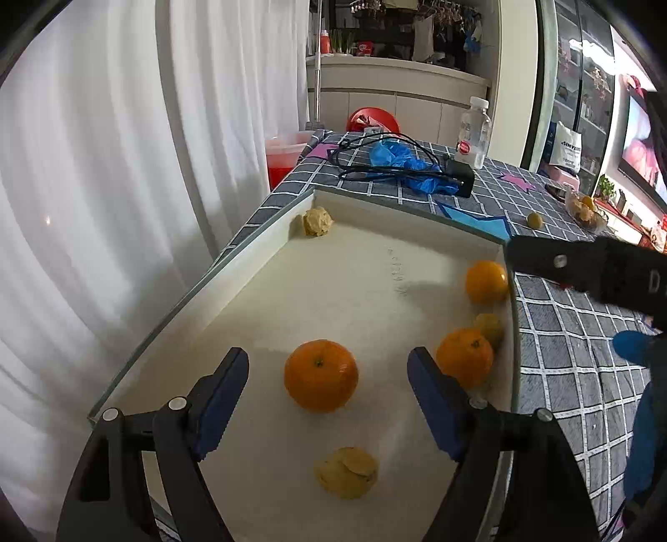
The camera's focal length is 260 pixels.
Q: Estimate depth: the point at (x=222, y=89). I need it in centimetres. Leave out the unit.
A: 52.5
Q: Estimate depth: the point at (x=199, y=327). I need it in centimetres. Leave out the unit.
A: 16.5
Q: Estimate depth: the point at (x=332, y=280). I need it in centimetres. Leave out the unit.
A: 20.9
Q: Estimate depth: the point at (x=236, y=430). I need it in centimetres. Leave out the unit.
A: 12.4
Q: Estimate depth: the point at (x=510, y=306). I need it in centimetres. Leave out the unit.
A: 15.1
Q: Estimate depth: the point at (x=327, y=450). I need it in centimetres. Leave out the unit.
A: 11.8
